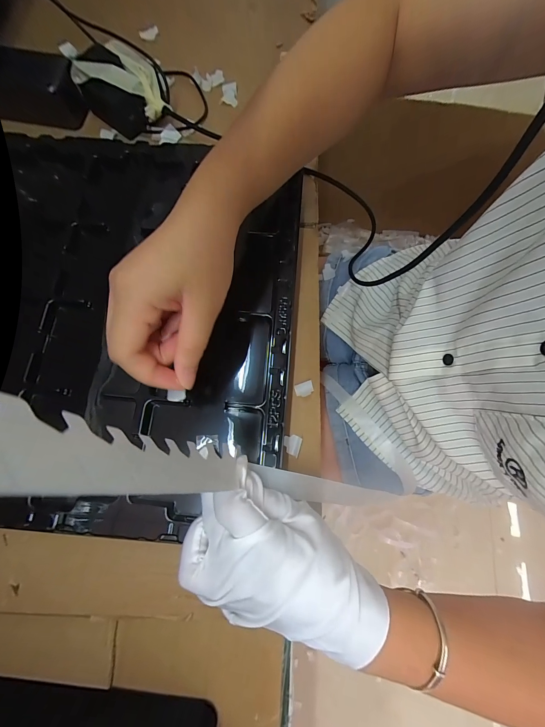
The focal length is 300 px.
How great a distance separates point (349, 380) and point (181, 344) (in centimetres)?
32.0

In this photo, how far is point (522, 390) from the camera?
0.745 ft

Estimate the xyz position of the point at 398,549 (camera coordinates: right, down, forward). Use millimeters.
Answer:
(397, 586, 943)

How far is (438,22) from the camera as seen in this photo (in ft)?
0.769

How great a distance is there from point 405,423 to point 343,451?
9.1 cm

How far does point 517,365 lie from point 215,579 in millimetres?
268

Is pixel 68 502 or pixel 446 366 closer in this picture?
pixel 68 502

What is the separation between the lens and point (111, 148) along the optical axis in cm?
31.9

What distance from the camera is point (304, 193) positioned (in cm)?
36.6

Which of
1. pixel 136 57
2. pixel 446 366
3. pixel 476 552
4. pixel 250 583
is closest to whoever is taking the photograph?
pixel 250 583

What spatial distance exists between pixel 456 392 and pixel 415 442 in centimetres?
9.4

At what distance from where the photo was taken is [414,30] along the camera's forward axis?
0.233m

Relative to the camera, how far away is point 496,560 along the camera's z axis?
0.923 m

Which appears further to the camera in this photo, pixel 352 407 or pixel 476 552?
pixel 476 552

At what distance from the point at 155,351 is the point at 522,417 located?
0.276 meters

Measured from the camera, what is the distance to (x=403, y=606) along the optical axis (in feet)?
0.718

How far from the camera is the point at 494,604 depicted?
0.272m

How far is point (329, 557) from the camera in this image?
0.651 ft

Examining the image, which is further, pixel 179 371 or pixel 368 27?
pixel 368 27

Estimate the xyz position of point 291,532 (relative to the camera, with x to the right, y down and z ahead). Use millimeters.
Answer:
(13, 112, 198)

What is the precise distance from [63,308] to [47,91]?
0.915ft

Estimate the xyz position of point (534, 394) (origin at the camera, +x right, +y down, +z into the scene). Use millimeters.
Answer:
(191, 23, 218)

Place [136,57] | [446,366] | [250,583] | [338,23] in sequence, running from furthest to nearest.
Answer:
[136,57] → [446,366] → [338,23] → [250,583]
